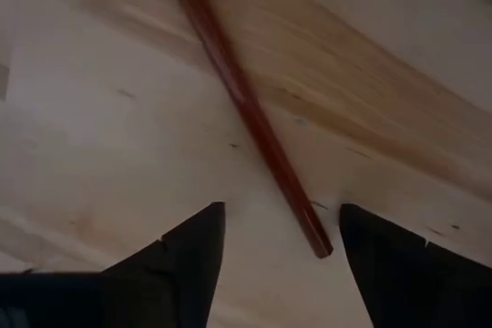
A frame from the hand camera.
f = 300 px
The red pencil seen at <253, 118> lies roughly 0.04 metres from the fingertips.
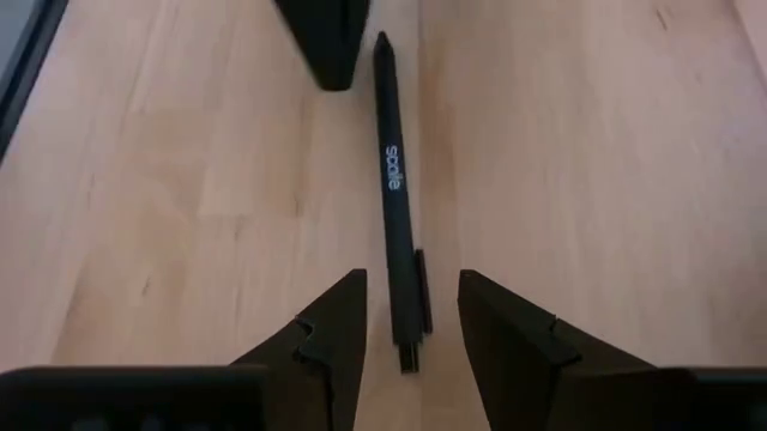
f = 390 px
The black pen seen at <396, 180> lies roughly 0.05 metres from the fingertips.
